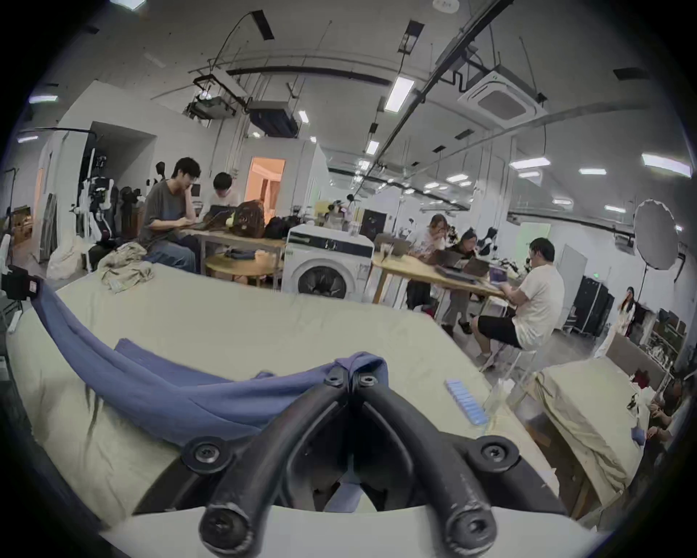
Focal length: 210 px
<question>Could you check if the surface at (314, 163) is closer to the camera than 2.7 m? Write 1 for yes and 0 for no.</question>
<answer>0</answer>
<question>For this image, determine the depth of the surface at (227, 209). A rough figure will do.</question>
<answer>Maybe 152 cm.</answer>
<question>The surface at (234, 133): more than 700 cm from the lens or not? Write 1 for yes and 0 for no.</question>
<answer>0</answer>
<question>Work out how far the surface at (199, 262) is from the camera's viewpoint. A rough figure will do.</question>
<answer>Approximately 163 cm.</answer>
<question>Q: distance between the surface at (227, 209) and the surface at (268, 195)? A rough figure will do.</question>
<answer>Looks like 491 cm.</answer>
